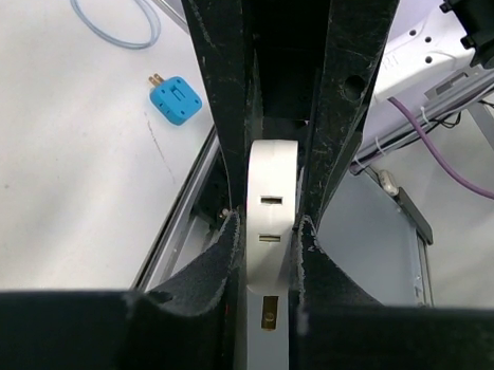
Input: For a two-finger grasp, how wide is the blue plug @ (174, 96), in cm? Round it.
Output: 8 cm
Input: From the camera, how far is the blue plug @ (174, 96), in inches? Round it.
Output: About 21 in.
